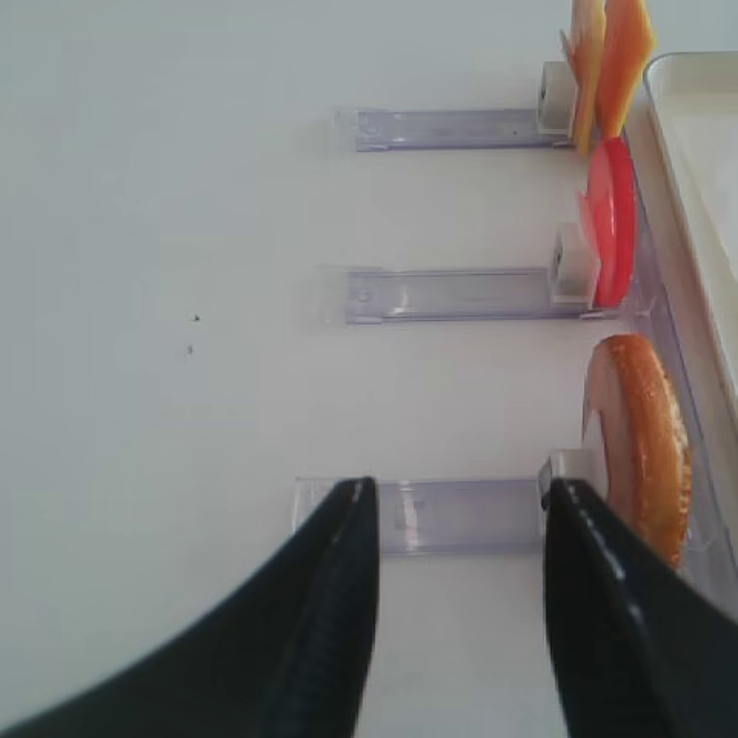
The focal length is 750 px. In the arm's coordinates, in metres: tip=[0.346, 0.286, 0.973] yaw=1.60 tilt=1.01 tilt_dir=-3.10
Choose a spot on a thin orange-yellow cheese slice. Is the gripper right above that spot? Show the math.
Thin orange-yellow cheese slice: pixel (631, 42)
Where the gripper would land: (475, 735)
Offset right in the picture ≈ 0.093 m
Offset up in the picture ≈ 0.317 m
Picture right, in the arm's axes = (cos(yaw), sin(yaw)) = (cos(1.60), sin(1.60)) = (-0.029, 1.000)
Picture up, in the arm's axes = (-sin(yaw), cos(yaw)) = (-1.000, -0.029)
Move = offset right * picture right + offset up * picture up = 0.093 * (-0.029, 1.000) + 0.317 * (-1.000, -0.029) = (-0.320, 0.084) m
Target = tip + move = (0.346, 0.286) + (-0.320, 0.084) = (0.026, 0.370) m
Length of the move = sqrt((-0.320)^2 + 0.084^2) = 0.331 m
Lined up (within 0.02 m)? 0.331 >= 0.02, so no
